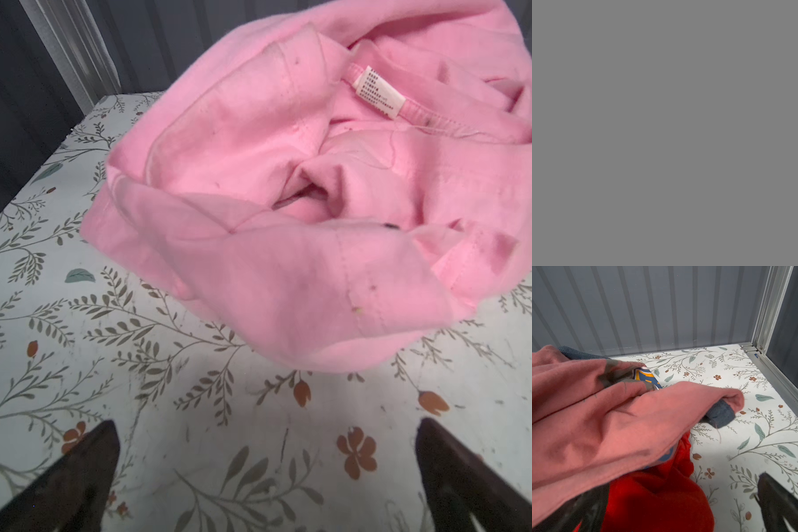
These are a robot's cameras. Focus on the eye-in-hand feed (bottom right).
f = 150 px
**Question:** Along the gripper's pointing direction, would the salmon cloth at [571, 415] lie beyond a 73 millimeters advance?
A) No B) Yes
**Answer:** A

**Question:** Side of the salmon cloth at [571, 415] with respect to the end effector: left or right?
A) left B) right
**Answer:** A

